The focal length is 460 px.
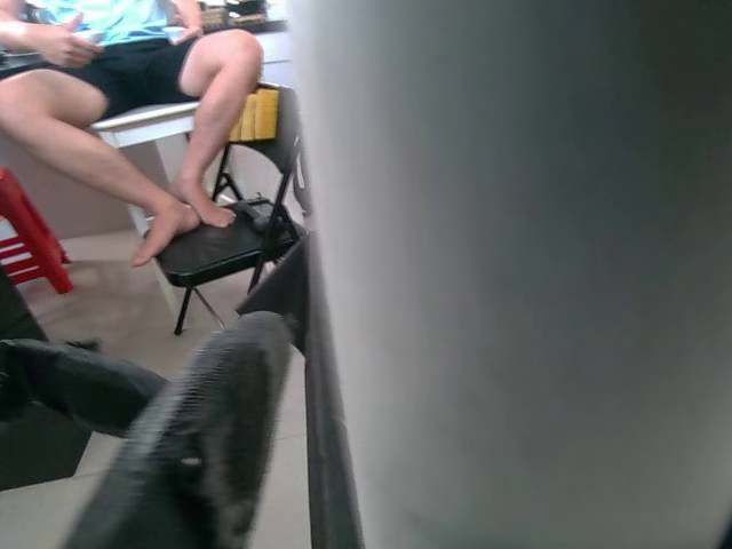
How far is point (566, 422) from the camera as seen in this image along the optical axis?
0.201 feet

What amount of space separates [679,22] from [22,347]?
0.167 metres

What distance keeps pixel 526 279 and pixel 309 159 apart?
29 millimetres

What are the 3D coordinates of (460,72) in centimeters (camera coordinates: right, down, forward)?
(0.9, -1.8, 4.3)

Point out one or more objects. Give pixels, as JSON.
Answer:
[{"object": "person", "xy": [136, 127]}, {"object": "red stool", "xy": [29, 235]}, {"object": "black folding chair", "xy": [230, 246]}]

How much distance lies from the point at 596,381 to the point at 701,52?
1.49 inches

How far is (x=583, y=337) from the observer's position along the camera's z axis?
5.5 cm

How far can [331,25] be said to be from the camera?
46 mm

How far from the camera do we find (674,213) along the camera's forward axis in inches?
1.83

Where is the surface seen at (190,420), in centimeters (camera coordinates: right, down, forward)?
(-2.4, 2.1, 6.2)

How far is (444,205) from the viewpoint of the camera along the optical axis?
0.159 feet

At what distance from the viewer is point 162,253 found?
1060 mm

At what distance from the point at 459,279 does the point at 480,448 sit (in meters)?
0.027

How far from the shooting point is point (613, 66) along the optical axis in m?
0.041

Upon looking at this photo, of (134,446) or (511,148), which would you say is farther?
(134,446)

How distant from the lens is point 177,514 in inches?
2.51
